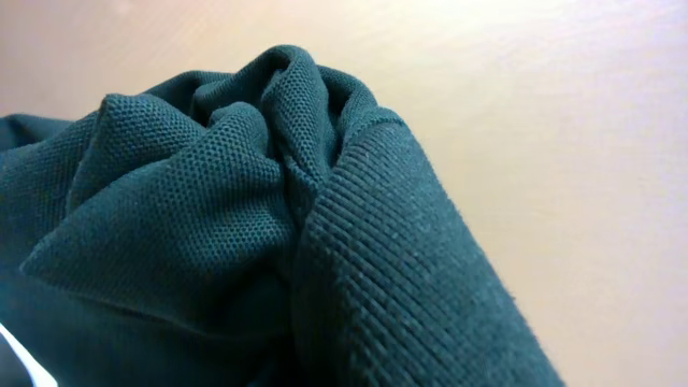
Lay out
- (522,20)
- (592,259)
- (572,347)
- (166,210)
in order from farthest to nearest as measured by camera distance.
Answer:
(572,347)
(592,259)
(522,20)
(166,210)

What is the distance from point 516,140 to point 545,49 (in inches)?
2.83

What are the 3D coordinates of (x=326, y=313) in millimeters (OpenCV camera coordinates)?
(-3, 22, 65)

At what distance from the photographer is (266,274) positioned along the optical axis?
0.079 metres

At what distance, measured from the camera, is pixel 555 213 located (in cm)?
30.8

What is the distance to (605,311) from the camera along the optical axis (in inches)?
13.00

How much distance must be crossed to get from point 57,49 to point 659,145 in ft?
1.747

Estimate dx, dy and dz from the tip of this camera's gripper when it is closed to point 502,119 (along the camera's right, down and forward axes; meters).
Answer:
(0.133, -0.096, 0.194)

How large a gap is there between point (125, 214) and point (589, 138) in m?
0.332

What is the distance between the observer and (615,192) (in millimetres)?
296

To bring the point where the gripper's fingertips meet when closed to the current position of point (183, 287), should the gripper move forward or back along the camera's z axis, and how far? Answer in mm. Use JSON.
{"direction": "back", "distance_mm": 23}

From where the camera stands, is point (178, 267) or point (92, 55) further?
point (92, 55)

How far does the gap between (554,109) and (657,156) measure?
93 millimetres

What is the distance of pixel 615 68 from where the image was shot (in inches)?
10.46

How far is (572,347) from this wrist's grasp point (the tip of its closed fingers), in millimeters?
362

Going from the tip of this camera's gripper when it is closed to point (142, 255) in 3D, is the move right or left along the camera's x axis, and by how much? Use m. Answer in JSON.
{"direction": "left", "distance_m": 0.040}

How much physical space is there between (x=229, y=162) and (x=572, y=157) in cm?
30.8

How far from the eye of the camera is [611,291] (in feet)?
1.061

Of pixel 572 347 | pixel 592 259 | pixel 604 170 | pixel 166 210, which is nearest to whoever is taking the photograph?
pixel 166 210

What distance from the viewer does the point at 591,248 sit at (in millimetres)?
313

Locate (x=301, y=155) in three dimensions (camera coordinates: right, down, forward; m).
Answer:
(-0.009, -0.009, 0.078)

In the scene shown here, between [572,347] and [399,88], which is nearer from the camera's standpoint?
[399,88]

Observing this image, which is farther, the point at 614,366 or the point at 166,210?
the point at 614,366

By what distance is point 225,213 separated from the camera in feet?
0.243

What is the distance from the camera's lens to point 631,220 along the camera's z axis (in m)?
0.301

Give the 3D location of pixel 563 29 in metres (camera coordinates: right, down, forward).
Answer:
(0.167, -0.126, 0.263)

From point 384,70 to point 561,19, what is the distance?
13.7cm
